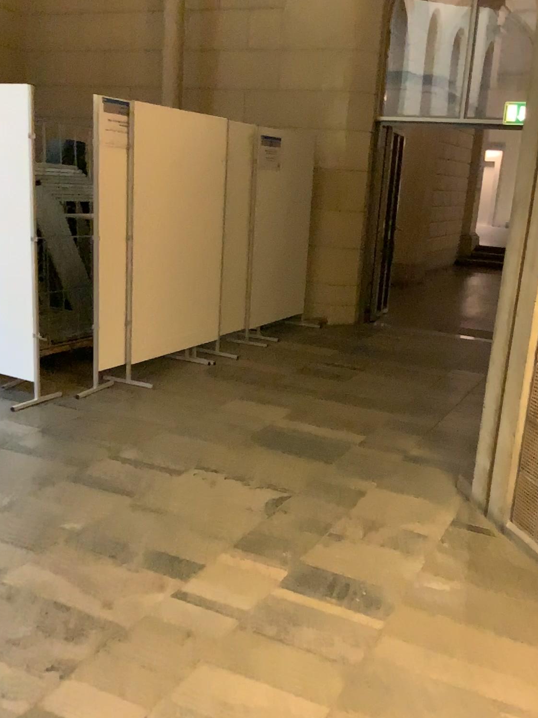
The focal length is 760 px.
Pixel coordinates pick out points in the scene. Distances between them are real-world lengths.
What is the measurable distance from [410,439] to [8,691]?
117 inches

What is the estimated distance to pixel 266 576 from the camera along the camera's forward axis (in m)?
2.97

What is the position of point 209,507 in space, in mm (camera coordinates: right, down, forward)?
(-277, 691, 3541)

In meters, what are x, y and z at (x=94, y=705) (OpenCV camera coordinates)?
(-0.50, 0.99, 2.19)

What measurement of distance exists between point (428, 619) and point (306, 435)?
1957 millimetres

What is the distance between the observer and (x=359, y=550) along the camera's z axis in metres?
3.21

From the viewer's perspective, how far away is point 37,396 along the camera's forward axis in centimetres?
495

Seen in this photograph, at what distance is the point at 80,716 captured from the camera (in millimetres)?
2142

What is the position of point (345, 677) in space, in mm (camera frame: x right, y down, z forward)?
(242, 1005, 2393)

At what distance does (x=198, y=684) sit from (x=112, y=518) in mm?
1189

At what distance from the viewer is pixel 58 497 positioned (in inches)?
140

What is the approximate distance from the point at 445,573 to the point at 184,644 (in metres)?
1.16

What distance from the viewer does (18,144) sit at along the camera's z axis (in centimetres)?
463

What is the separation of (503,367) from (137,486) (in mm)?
1837

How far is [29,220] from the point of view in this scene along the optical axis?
4714 mm

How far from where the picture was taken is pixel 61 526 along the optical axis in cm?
328

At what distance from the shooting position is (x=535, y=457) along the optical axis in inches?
130
